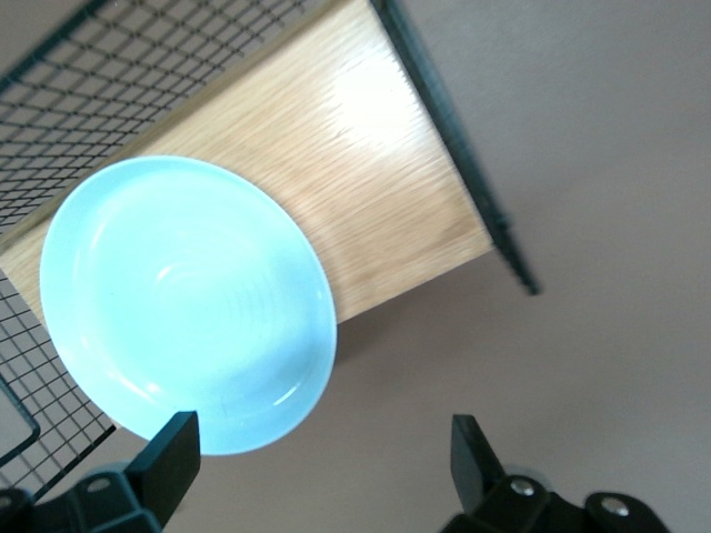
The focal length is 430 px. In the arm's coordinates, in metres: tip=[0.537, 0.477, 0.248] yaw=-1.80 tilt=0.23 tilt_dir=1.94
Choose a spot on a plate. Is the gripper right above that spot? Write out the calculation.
Plate: pixel (186, 293)
Where the gripper would land: (394, 267)
Offset right in the picture ~ -0.112 m
Offset up in the picture ~ 0.020 m, after correcting for the viewing angle (in raw pixels, the point is below the landing spot)
Picture right, in the arm's axes = (cos(yaw), sin(yaw)) = (cos(-1.80), sin(-1.80)) = (-0.227, -0.974)
Picture up, in the arm's axes = (-sin(yaw), cos(yaw)) = (0.974, -0.227)
Move = offset right * picture right + offset up * picture up = -0.112 * (-0.227, -0.974) + 0.020 * (0.974, -0.227) = (0.045, 0.105) m
Target = tip + move = (0.537, 0.477) + (0.045, 0.105) = (0.582, 0.582) m
Distance to move = sqrt(0.045**2 + 0.105**2) = 0.114 m
Lined up (within 0.02 m)? 0.114 >= 0.02, so no
